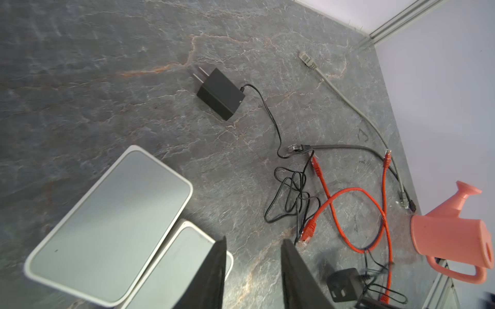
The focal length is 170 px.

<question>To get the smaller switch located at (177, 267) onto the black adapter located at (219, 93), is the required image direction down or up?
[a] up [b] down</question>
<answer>[a]</answer>
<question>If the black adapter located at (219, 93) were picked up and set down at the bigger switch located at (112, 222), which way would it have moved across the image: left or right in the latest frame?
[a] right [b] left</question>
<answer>[b]</answer>
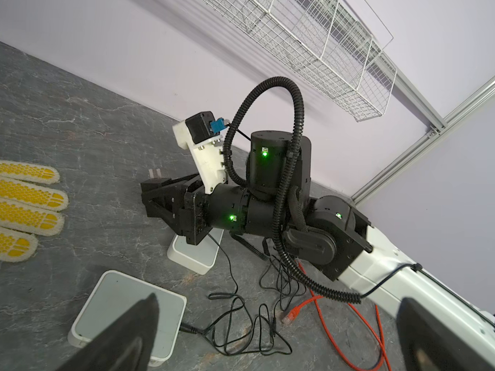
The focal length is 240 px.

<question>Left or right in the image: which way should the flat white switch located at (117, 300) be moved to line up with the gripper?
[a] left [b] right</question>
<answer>[b]</answer>
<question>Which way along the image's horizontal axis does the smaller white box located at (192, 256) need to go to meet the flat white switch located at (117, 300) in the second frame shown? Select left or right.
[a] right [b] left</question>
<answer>[b]</answer>
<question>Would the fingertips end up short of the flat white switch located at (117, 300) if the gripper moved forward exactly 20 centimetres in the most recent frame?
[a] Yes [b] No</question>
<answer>[b]</answer>
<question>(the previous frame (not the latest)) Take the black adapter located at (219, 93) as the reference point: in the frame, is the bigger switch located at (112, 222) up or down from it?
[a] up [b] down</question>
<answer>[b]</answer>
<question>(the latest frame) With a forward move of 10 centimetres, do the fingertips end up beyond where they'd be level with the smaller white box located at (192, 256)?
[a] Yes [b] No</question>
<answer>[b]</answer>
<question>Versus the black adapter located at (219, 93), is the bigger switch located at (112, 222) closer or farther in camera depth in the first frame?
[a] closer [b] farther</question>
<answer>[a]</answer>
